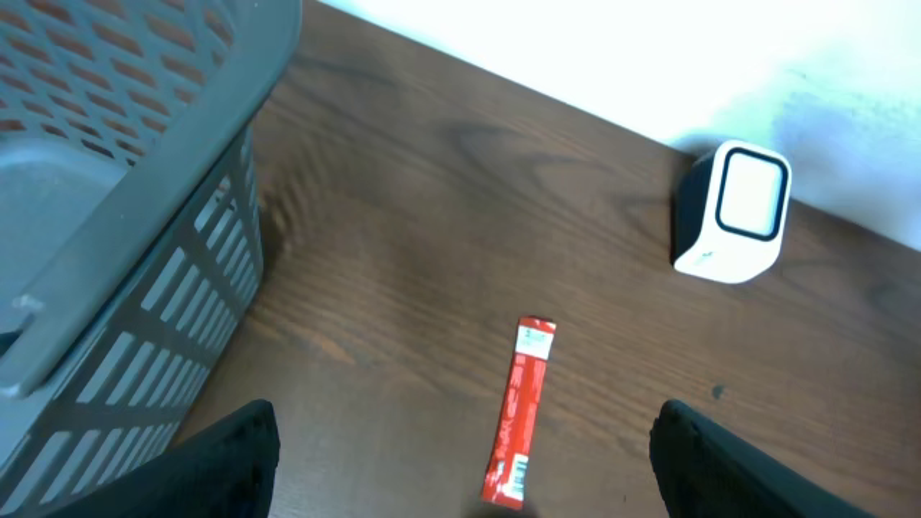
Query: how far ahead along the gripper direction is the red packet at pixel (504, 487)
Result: About 7.4in along the axis.
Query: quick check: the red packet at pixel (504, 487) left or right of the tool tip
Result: Right, I think.
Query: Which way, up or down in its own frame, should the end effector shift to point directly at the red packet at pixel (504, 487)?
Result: You'd move down.
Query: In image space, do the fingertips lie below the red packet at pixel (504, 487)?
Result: No.
